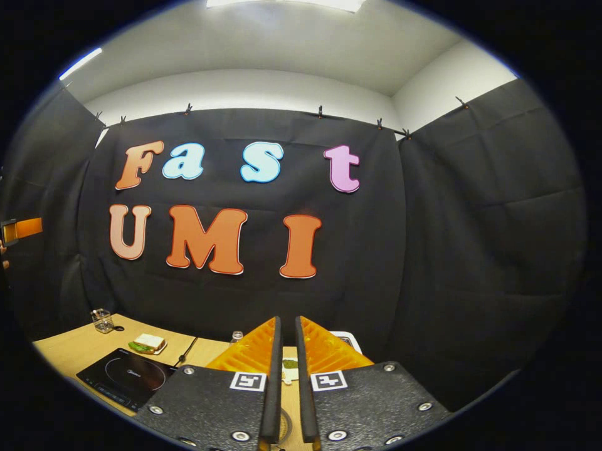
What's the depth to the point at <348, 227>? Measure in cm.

96.9 cm

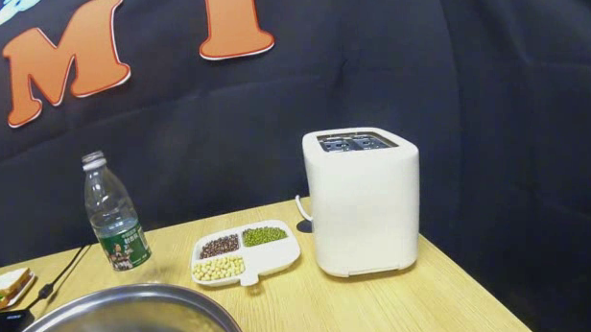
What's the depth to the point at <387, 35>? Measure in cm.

70.5 cm

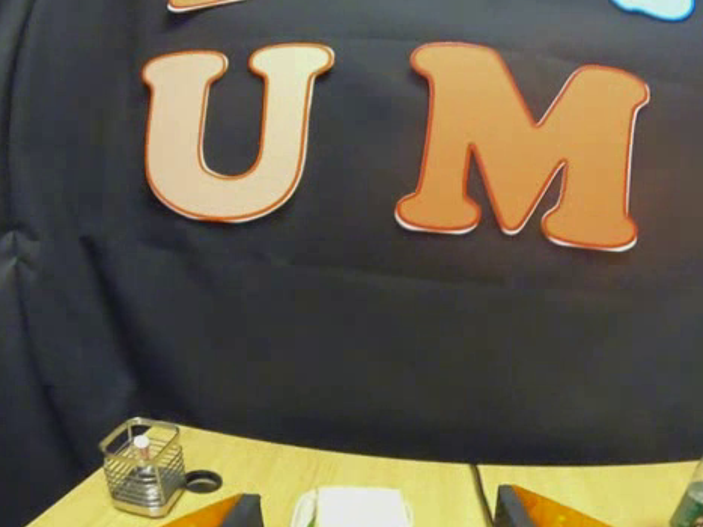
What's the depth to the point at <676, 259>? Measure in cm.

61.7 cm

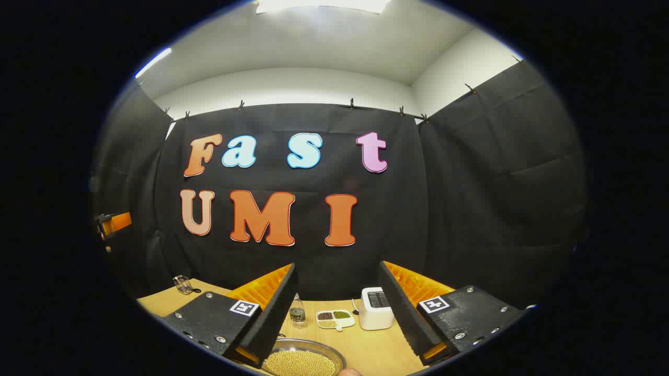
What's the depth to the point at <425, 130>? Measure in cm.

111.1 cm

